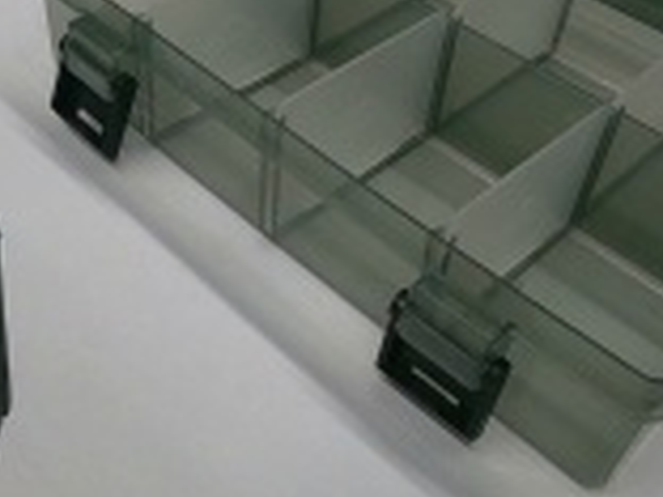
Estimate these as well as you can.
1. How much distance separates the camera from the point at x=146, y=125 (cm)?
About 24.5 centimetres.
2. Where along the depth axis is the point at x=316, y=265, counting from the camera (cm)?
About 22.3 centimetres.
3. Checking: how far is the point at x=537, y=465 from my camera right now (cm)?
About 19.7 centimetres.
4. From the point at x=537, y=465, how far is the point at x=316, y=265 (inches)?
About 2.6 inches.
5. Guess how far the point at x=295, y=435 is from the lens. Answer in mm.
About 196 millimetres.
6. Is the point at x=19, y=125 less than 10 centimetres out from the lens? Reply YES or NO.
NO.
